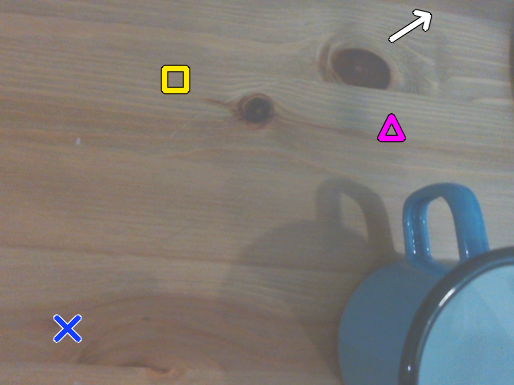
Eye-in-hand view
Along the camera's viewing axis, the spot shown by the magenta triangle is 25 cm out.
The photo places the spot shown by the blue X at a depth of 21 cm.
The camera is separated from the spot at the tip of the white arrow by 26 cm.
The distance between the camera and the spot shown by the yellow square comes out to 23 cm.
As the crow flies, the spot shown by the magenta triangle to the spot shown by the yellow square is 11 cm.
